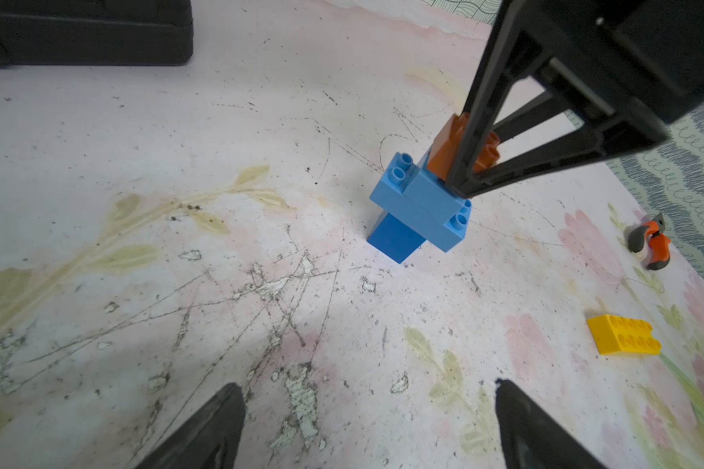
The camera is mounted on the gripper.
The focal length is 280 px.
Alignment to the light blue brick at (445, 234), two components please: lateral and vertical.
4.8 centimeters right, 1.2 centimeters up
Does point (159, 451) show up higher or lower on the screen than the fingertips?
lower
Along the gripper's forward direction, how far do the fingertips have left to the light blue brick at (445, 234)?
9.6 centimeters
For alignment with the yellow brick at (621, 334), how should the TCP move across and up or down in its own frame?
23.5 centimeters right, 10.2 centimeters down
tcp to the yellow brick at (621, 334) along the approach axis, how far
13.2 centimeters
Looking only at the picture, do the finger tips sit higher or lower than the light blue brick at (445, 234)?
lower
